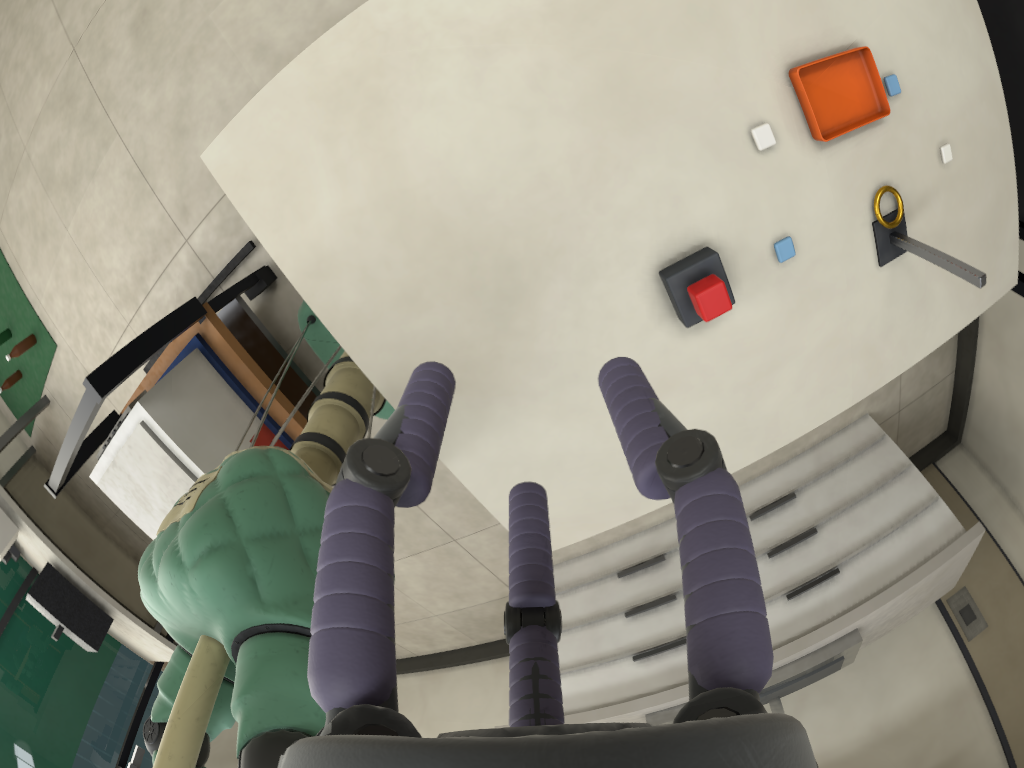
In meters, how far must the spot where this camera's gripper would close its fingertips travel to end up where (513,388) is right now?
0.579

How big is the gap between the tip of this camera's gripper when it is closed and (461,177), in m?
0.507

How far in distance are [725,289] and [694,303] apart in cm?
5.0

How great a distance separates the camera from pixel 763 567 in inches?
58.68

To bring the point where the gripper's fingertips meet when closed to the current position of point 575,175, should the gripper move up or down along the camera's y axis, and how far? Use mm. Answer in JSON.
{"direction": "up", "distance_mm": 299}

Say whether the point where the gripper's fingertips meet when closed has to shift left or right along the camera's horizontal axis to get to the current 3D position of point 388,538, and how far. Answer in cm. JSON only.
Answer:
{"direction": "left", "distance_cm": 2.7}

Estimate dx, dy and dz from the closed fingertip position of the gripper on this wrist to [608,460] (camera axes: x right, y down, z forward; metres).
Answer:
(0.176, 0.126, 0.662)

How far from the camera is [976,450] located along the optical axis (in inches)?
58.96

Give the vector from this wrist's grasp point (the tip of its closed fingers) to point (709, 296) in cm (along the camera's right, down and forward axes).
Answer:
(26.1, -13.5, 40.4)

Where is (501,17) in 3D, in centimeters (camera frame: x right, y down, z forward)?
(-1.4, -47.2, 41.7)

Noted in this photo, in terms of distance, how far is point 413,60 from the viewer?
44.6cm

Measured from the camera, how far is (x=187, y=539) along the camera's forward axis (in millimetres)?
392

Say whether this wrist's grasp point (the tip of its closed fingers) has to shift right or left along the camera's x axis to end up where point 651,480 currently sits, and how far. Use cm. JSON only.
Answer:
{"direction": "right", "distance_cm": 2.5}

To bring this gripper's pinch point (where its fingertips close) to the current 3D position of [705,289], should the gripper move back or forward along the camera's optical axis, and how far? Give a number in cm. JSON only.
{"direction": "forward", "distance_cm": 40.3}

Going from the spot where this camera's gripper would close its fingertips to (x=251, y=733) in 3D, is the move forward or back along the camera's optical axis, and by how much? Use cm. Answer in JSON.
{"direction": "forward", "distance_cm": 15.9}

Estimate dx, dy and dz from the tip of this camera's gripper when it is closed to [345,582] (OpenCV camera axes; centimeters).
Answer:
(-3.1, 1.3, -6.9)

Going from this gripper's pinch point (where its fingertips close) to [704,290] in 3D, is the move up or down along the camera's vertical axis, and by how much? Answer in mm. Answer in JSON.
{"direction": "up", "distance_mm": 143}

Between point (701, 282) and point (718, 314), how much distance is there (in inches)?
1.97

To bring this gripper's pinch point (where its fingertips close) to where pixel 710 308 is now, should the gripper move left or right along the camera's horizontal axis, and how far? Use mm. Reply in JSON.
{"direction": "right", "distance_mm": 266}

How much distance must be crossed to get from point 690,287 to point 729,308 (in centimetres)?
6.3
